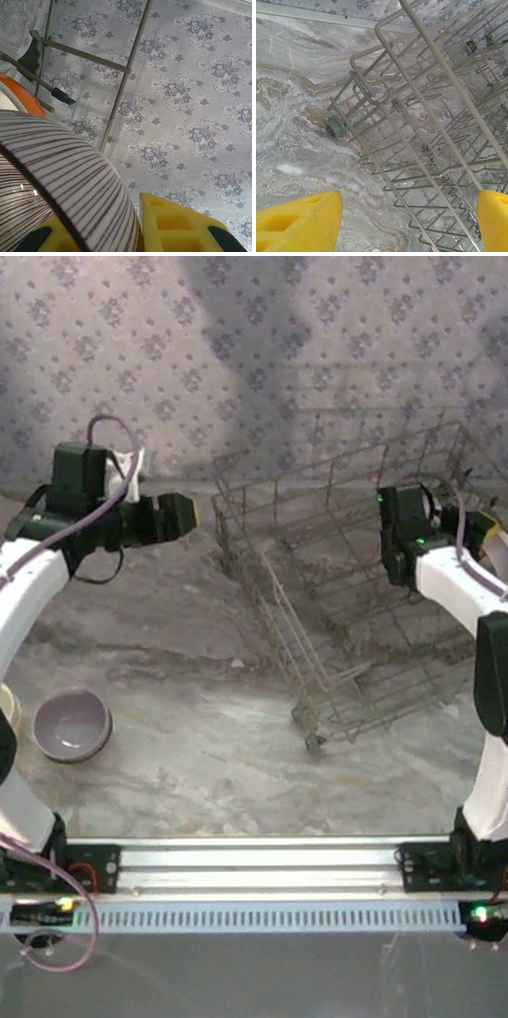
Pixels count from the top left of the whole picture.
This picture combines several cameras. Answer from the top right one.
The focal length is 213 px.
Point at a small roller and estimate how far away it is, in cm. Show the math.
Location: (335, 127)
Opposite edges: (328, 120), (344, 136)
Apparent span = √((344 - 328)² + (136 - 120)²) = 23 px
Real span ≈ 3.4 cm
Distance = focal length × real span / apparent span = 213 × 3.4 / 23 = 31.5 cm
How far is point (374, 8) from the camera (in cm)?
45.1
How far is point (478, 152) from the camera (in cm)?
49.5
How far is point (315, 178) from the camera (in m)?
0.302
